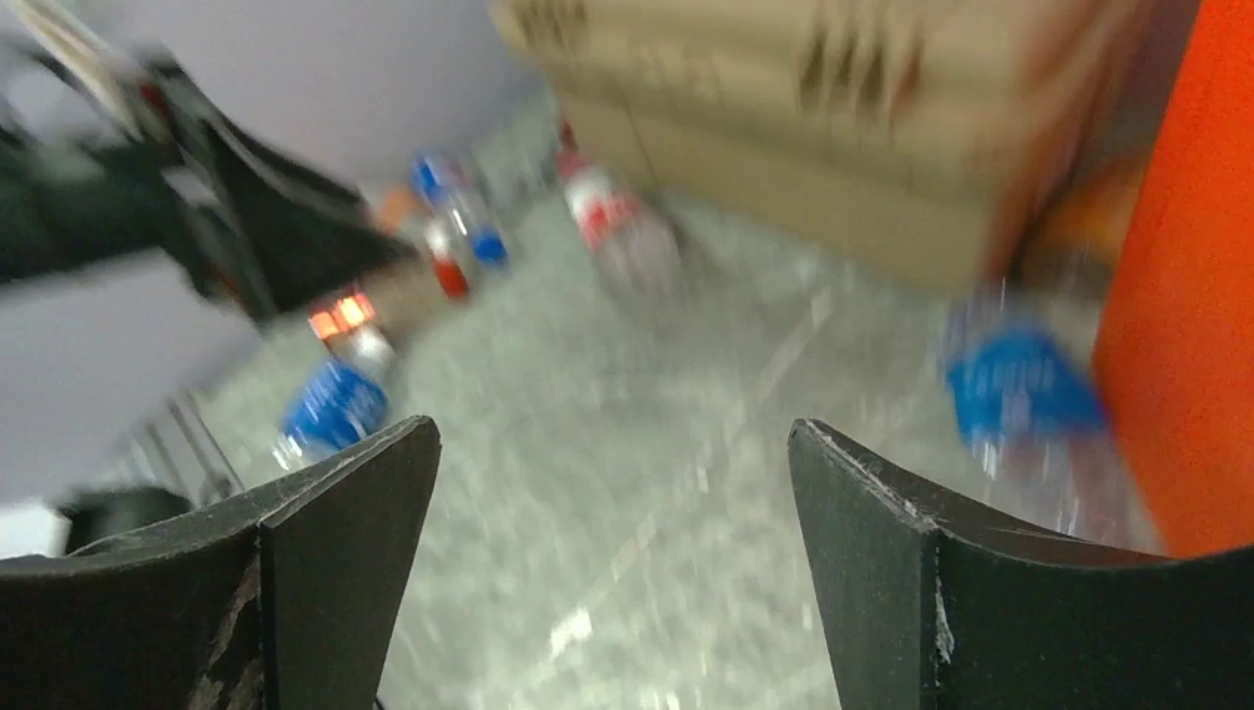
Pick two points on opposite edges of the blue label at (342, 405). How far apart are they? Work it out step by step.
Real span ≈ 6.5 cm
Edges: (319, 441), (362, 376)
Span in the image = √((362 − 319)² + (441 − 376)²) = 78 px
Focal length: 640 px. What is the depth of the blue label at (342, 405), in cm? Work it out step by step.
Distance = focal length × real span / span in the image = 640 × 6.5 / 78 = 53.3 cm
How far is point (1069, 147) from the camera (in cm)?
37.7
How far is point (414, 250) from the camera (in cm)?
33.1
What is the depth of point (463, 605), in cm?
45.8
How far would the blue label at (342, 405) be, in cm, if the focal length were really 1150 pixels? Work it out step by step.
Distance = focal length × real span / span in the image = 1150 × 6.5 / 78 = 95.8 cm
